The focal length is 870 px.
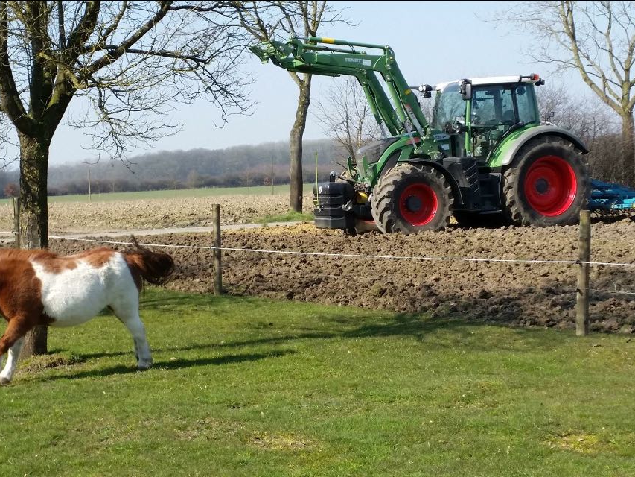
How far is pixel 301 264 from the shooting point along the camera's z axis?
618 inches

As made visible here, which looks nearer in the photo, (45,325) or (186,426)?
(186,426)

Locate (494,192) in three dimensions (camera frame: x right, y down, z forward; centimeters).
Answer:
(394, -102, 1945)

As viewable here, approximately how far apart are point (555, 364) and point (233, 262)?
8.52 m

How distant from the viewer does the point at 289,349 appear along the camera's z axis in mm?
10006

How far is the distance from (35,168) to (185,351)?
2.70 m

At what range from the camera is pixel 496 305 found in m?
11.8

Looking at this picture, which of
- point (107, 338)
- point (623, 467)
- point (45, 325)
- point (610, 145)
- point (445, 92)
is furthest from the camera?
point (610, 145)

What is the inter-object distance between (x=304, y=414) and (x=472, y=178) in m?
12.4

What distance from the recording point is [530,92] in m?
19.9

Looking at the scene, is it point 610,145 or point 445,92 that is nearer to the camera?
point 445,92

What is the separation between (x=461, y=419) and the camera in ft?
23.0

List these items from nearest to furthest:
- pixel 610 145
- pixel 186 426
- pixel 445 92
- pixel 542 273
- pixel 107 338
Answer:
1. pixel 186 426
2. pixel 107 338
3. pixel 542 273
4. pixel 445 92
5. pixel 610 145

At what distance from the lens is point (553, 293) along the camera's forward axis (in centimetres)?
1207

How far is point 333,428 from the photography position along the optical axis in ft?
22.3

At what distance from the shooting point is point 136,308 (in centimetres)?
915

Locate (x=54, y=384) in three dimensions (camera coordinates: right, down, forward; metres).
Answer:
(-2.57, 1.42, 8.52)

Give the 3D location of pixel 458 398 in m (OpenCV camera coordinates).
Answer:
(1.24, 1.40, 7.64)

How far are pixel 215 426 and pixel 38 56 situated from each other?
14.6 ft

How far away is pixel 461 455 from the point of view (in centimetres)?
616

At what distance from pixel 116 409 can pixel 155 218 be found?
89.0ft

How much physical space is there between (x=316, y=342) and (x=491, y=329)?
7.27 feet

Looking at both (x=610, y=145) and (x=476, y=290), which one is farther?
(x=610, y=145)
